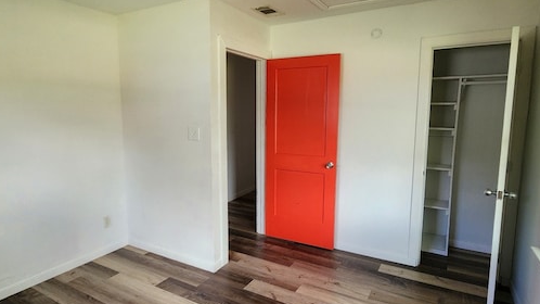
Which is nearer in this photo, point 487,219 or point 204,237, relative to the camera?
point 204,237

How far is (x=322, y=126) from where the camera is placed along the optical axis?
3196mm

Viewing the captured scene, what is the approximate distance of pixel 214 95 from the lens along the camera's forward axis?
2.67m

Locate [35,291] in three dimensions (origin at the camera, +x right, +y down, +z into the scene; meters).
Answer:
(-1.87, 1.11, 2.47)

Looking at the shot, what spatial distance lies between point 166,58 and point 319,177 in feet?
6.01

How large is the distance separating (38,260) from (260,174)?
7.16 feet

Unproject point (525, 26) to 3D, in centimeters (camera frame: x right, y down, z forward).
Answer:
(186, -92, 250)

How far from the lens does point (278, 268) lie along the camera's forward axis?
296 centimetres

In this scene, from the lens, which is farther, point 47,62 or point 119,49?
point 119,49

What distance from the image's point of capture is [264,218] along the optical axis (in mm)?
3694

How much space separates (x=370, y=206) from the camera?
3.18 meters

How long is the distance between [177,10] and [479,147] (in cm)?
313

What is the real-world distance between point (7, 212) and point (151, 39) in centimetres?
181

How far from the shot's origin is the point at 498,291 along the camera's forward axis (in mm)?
2691

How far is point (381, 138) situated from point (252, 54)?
1438 millimetres

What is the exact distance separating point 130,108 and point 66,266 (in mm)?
1548

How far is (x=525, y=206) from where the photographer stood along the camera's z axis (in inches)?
97.0

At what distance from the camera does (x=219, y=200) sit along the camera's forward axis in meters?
2.87

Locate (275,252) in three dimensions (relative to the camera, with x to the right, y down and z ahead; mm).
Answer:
(52, 1007, 3283)

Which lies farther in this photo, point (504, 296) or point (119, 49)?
point (119, 49)

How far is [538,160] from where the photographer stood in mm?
2228
